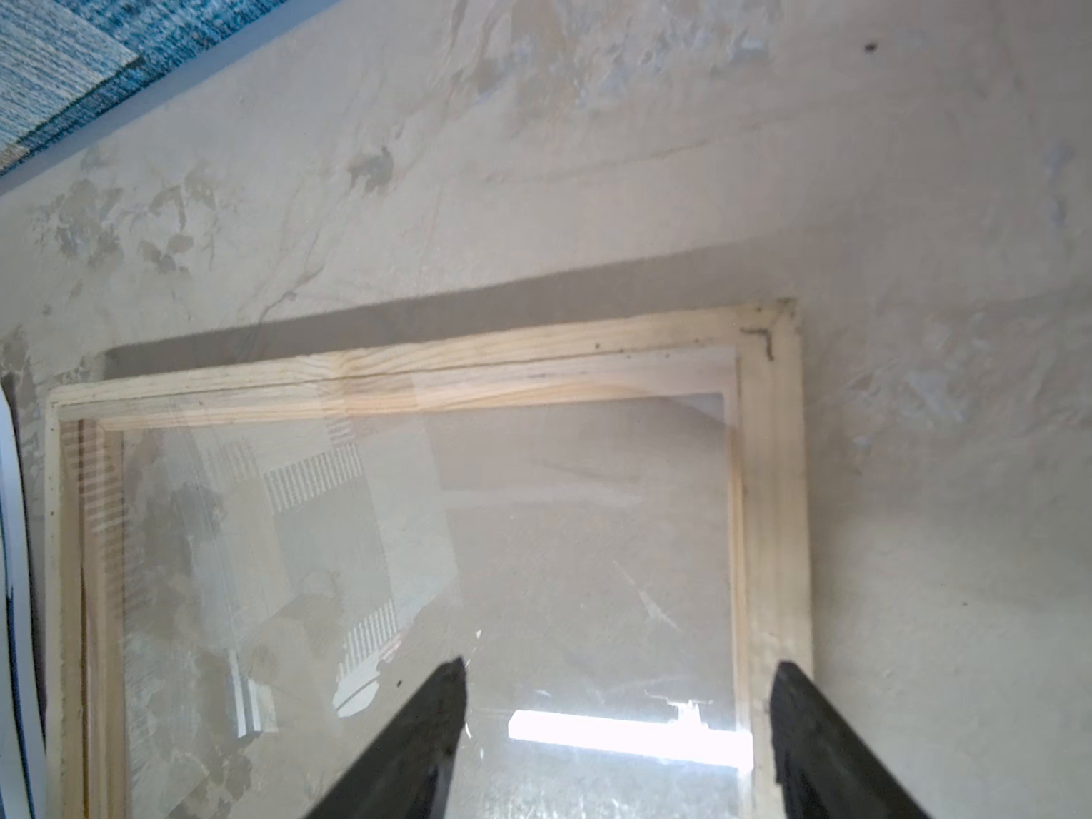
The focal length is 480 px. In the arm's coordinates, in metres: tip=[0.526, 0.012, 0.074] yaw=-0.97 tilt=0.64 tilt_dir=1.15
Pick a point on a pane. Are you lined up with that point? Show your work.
Pane: at (341, 551)
Spot straight below the gripper: (673, 616)
Error right in the image ≈ -0.131 m
Error up in the image ≈ 0.010 m
Image right, in the arm's axes = (cos(yaw), sin(yaw)) = (cos(-0.97), sin(-0.97)) = (0.565, -0.825)
Image up, in the arm's axes = (-sin(yaw), cos(yaw)) = (0.825, 0.565)
Move = error right · image right + error up · image up = -0.131 · (0.565, -0.825) + 0.010 · (0.825, 0.565) = (-0.066, 0.114) m
Target = tip + move = (0.526, 0.012) + (-0.066, 0.114) = (0.460, 0.126) m
Distance to move = √((-0.066)² + 0.114²) = 0.132 m
Lined up (within 0.02 m)? 0.132 ≥ 0.02, so no
